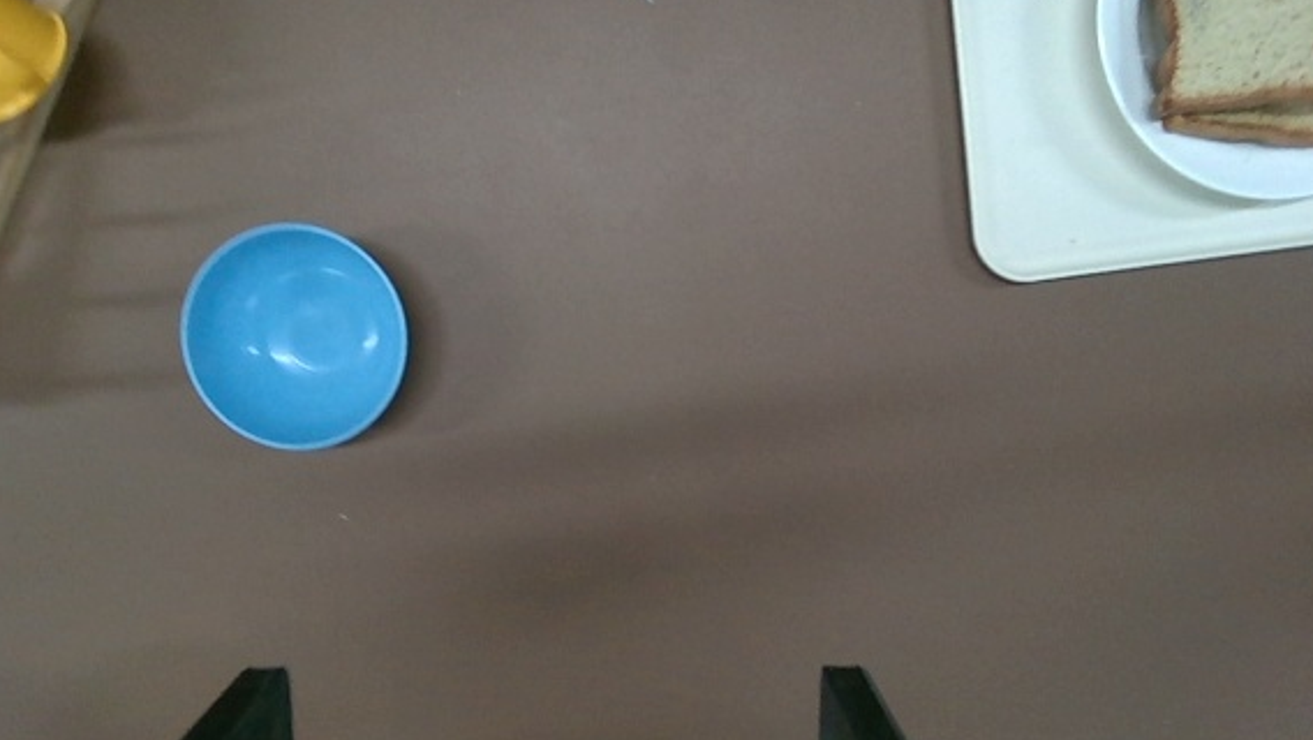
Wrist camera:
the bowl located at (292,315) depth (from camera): 0.564 metres
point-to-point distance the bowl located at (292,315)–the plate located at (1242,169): 0.602 metres
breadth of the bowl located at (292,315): 0.135 metres
